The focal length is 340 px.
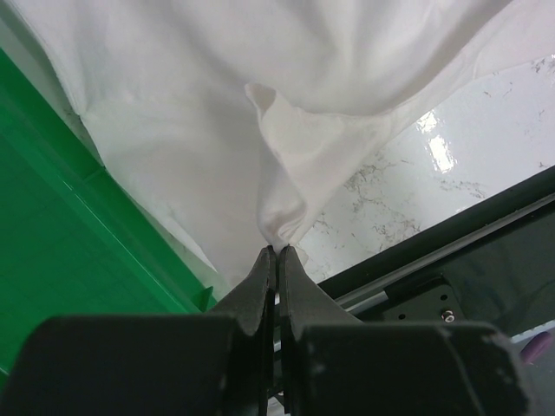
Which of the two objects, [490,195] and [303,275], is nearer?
[303,275]

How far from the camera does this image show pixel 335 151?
18.6cm

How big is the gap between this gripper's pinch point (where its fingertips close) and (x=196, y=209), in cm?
13.3

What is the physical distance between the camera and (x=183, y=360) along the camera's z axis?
3.1 cm

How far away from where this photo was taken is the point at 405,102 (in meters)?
0.221

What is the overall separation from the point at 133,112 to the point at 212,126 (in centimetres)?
5.4

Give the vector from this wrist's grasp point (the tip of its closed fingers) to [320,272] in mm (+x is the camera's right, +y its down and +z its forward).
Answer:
(34, 36, 144)

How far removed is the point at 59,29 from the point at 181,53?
75 mm

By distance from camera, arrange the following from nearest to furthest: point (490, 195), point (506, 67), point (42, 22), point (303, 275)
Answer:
1. point (303, 275)
2. point (42, 22)
3. point (506, 67)
4. point (490, 195)

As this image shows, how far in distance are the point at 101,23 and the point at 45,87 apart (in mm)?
58

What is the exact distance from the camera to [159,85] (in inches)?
8.86

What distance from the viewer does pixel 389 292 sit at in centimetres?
30.5

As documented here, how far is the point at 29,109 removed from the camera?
20.0cm

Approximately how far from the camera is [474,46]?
0.703ft

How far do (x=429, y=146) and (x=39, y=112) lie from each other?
0.864ft

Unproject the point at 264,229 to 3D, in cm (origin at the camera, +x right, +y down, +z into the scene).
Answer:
(-0.8, 0.8, 14.7)

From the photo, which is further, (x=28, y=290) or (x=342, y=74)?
(x=28, y=290)

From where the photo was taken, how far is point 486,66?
0.742 feet

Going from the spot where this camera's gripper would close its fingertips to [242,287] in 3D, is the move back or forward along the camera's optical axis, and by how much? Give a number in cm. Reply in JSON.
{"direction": "back", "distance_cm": 5.2}

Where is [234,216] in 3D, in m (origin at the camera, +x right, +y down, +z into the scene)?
(-0.038, 0.005, 0.267)

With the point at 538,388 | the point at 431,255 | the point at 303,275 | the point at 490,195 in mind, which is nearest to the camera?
the point at 303,275

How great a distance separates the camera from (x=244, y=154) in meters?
0.247

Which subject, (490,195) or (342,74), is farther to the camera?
(490,195)

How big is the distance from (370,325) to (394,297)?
0.295m

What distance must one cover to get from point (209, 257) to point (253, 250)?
38 millimetres

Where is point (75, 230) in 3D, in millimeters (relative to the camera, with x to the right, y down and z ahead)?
(-162, 16, 263)

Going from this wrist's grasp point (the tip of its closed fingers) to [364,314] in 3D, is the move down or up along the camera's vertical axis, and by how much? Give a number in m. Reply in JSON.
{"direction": "down", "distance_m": 0.077}
